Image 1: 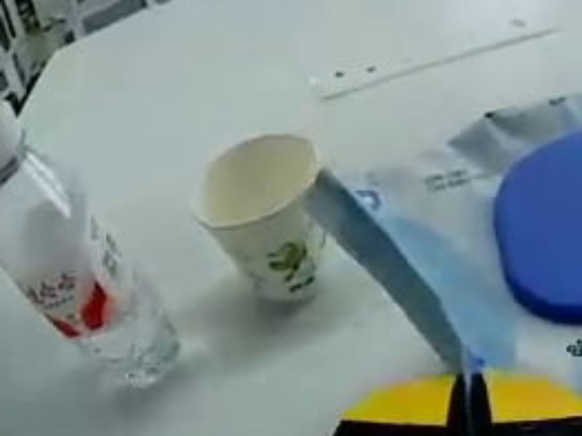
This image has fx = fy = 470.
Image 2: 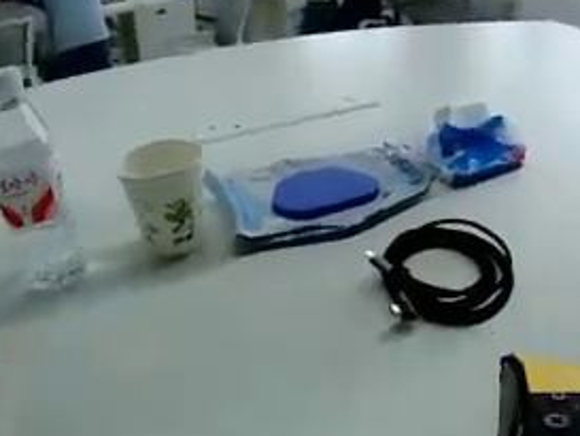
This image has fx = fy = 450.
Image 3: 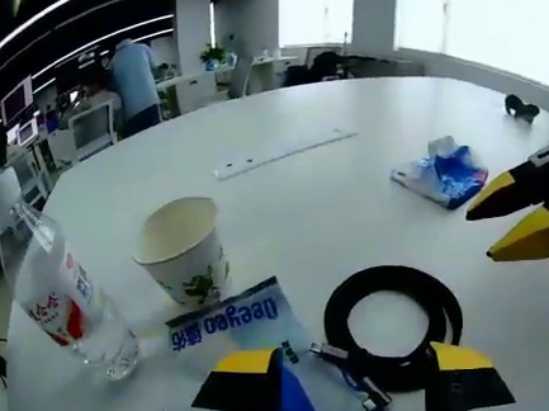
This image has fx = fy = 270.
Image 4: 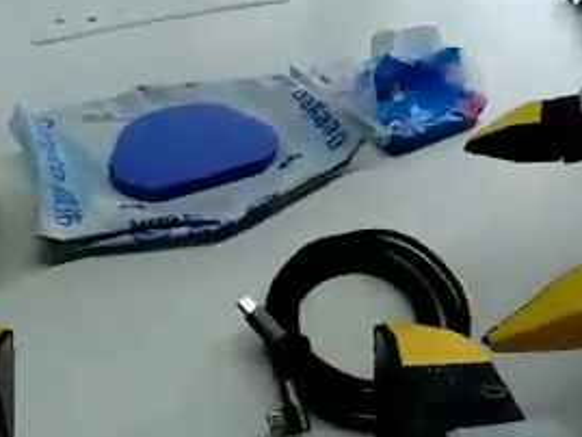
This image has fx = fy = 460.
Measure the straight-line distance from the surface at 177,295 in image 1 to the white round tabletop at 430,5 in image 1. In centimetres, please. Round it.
49
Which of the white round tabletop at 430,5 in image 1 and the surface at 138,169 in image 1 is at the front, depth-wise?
surface at 138,169 in image 1
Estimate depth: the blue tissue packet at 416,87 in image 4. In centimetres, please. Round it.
37
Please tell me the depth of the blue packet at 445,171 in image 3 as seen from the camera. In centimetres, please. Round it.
32
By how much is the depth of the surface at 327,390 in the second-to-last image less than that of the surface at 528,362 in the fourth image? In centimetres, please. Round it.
9
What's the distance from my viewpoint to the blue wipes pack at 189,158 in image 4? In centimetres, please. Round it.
27
